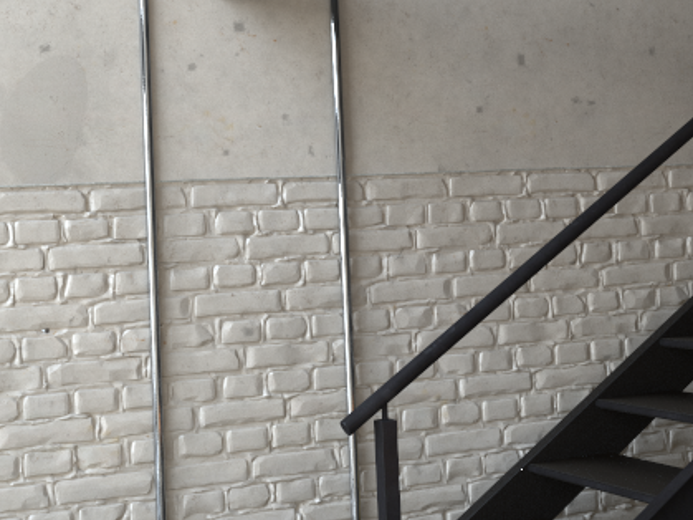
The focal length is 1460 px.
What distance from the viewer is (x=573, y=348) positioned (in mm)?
4659

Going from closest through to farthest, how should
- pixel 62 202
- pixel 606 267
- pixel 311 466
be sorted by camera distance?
pixel 62 202, pixel 311 466, pixel 606 267

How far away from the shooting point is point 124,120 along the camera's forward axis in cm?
410

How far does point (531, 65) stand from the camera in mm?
4594

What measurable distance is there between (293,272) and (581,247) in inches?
38.7

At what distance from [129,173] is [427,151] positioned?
3.01 ft

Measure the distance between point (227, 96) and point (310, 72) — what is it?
266mm

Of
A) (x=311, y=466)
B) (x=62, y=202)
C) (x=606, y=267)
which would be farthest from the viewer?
(x=606, y=267)

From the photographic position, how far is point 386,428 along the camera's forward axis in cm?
339

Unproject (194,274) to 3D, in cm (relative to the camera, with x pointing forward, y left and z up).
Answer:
(418, 42, -4)

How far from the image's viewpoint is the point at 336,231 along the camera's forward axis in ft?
14.3

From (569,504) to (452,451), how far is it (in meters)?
0.46

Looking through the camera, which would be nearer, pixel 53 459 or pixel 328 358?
pixel 53 459

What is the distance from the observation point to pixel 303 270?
4.31 meters

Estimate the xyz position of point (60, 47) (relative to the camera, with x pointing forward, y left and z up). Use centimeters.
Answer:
(403, 78, 58)

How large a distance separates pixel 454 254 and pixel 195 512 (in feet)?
3.52

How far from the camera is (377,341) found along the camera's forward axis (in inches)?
173

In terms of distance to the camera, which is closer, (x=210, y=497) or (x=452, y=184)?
(x=210, y=497)

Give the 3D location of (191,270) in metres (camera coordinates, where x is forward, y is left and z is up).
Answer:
(4.18, 0.43, -0.03)

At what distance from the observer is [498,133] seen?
4548 millimetres

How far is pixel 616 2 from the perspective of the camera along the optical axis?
4719mm

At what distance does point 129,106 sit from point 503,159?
1188mm
